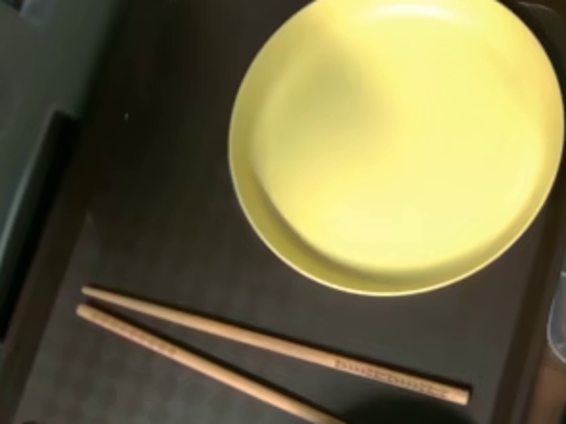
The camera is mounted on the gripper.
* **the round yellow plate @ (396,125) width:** 7.4 in.
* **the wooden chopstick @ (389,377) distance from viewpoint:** 13.3 in.
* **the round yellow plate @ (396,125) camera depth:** 14.2 in.
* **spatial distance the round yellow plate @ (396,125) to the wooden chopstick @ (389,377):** 5.7 in.
